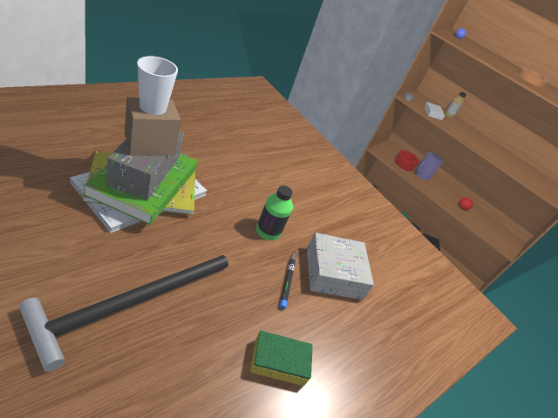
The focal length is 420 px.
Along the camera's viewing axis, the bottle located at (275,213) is 832 mm out.
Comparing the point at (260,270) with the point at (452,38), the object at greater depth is the point at (452,38).
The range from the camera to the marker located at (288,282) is 803 mm.
